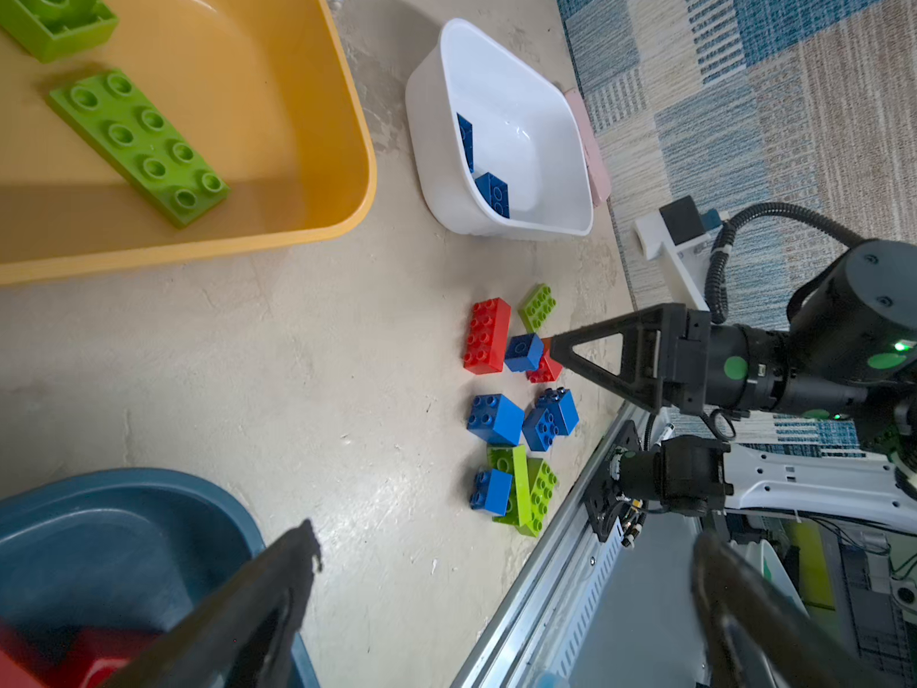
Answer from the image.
The red lego @ x=488, y=331: left or right of the hand?
left
From the tips of the fingers, how far forward along the approach axis is the red lego @ x=488, y=331, in inches? Digits only.
10.0
Tell the distance of the fingers tips to the yellow bin @ x=240, y=67. [inches] Digits only.
11.5
What left-right and up-down translation of the end effector aligns it with the white rounded plastic bin @ x=469, y=77, leaving depth alone, in inches?
left by 1.5, up by 5.0
